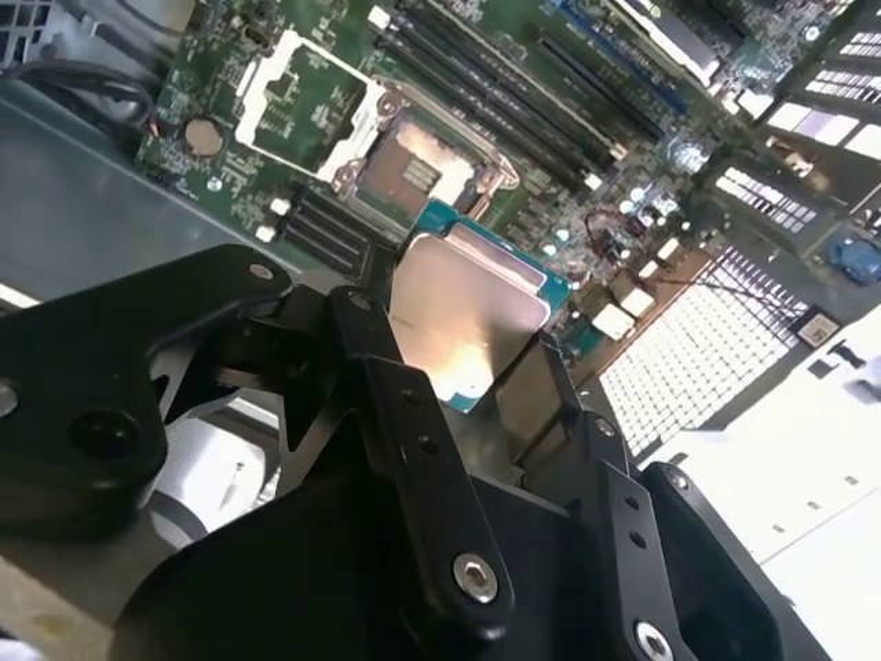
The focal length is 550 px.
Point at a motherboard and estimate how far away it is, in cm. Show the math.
Location: (560, 120)
Edge pixels: (143, 144), (760, 144)
Size in the image = 760 - 143 = 617 px
True size: about 33.3 cm
Distance = focal length * true size / size in the image = 550 * 33.3 / 617 = 29.7 cm
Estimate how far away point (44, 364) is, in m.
0.07
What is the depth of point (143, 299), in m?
0.08
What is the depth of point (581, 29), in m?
0.28
